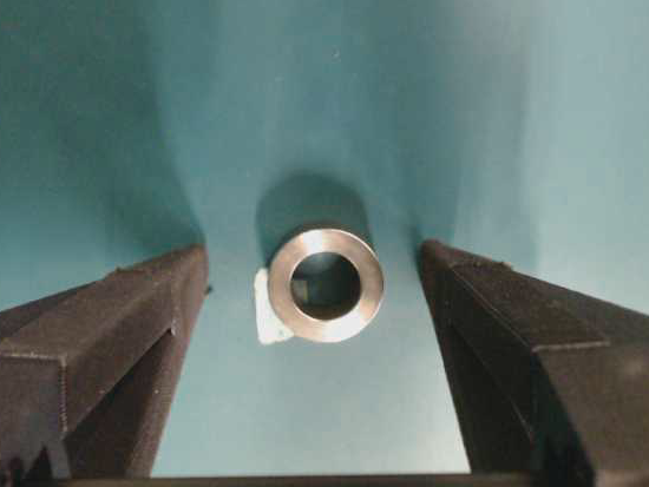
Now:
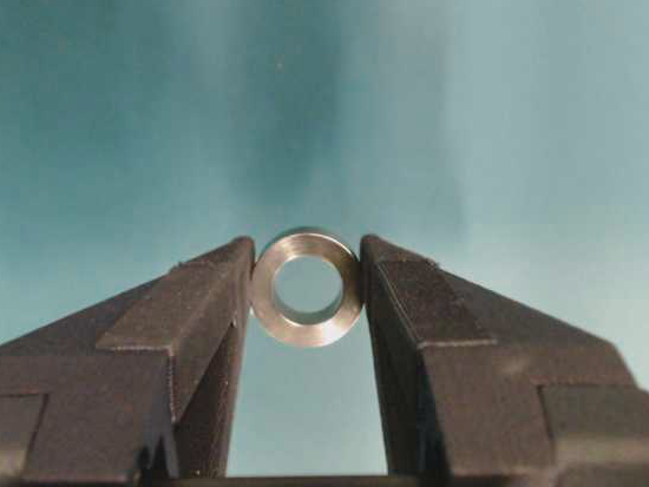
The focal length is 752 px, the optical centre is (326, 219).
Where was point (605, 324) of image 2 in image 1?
out of view
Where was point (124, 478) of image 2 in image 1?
on the gripper
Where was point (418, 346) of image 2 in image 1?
on the gripper
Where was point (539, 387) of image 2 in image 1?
on the gripper
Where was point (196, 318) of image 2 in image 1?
on the gripper
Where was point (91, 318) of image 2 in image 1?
on the gripper
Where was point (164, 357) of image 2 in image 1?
on the gripper
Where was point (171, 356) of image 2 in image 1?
on the gripper
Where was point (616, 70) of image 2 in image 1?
out of view
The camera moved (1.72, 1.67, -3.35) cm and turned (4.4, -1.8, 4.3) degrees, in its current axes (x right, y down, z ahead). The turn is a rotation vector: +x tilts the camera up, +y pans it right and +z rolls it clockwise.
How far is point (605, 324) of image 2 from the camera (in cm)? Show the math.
Match in image 1: out of view, so can't triangulate
Depth by eye ~ 19.9 cm
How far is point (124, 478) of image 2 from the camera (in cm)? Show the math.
Match in image 1: it moves with the camera, so can't triangulate
Depth by eye ~ 7.0 cm
